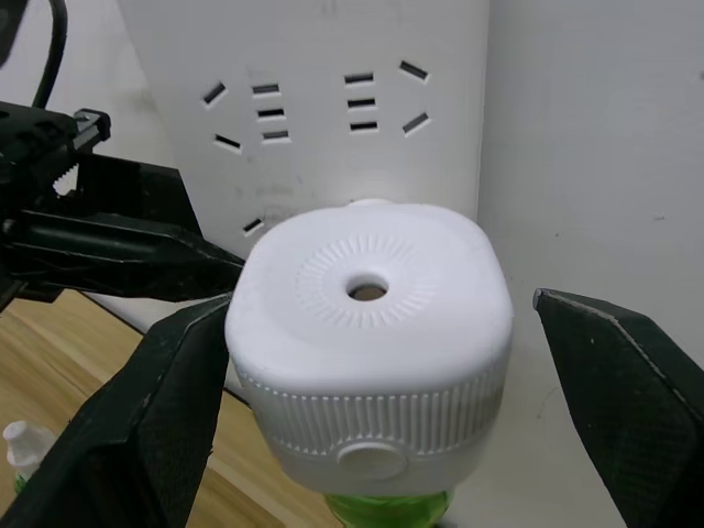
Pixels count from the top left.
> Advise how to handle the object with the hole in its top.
Grip its sides gently and keep it upright
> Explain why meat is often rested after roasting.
Resting lets the juices settle back through the meat, so it stays moist when cut.
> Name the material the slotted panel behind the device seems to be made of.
Plastic
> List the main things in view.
White plug-in device, power strip, gripper, wooden surface
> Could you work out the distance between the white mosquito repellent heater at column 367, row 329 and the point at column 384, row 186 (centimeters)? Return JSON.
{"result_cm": 5.2}
